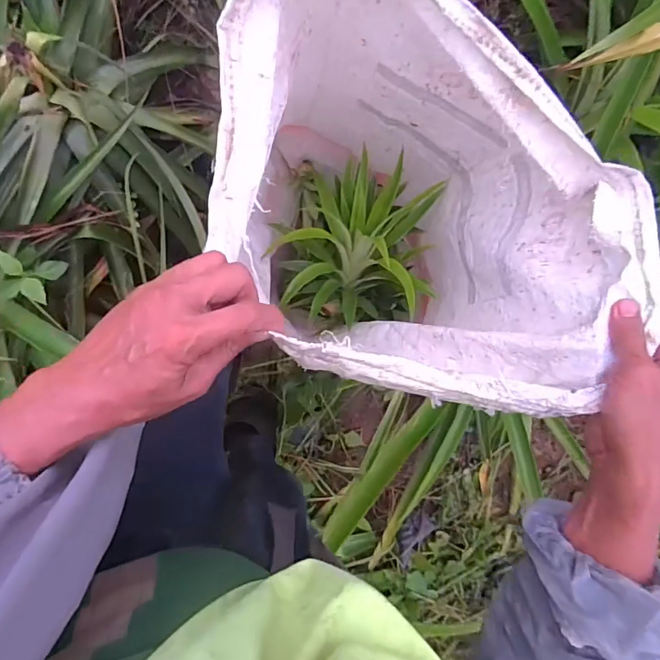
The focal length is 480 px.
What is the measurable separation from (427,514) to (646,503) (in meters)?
1.20

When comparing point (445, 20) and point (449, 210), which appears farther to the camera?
point (449, 210)

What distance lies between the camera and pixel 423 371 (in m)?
0.35

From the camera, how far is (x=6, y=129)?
0.76 metres

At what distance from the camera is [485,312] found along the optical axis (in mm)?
654

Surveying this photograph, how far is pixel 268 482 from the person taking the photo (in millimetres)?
835

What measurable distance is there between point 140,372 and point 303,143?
0.73 meters

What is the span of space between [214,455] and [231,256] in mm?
295

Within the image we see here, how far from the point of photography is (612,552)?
35.2 centimetres

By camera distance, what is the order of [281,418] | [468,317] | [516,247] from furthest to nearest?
[281,418] > [468,317] > [516,247]

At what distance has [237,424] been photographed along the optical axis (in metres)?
1.24

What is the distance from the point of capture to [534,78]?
0.39 m

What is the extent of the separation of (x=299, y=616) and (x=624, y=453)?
246 millimetres

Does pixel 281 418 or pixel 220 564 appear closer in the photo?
pixel 220 564

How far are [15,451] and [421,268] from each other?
731mm

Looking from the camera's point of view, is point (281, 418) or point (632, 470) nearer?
point (632, 470)

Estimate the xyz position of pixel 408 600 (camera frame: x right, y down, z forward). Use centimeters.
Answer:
(23.9, 80.8, 153.1)

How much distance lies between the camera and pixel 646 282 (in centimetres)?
38.5

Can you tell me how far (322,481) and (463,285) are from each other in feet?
2.73

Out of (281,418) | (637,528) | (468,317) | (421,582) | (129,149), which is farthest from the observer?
(421,582)

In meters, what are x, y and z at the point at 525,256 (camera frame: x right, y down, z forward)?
(0.221, -0.085, 0.532)

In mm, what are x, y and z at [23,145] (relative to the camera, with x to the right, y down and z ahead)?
(-530, -321, 791)

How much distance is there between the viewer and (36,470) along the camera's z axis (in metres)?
0.29
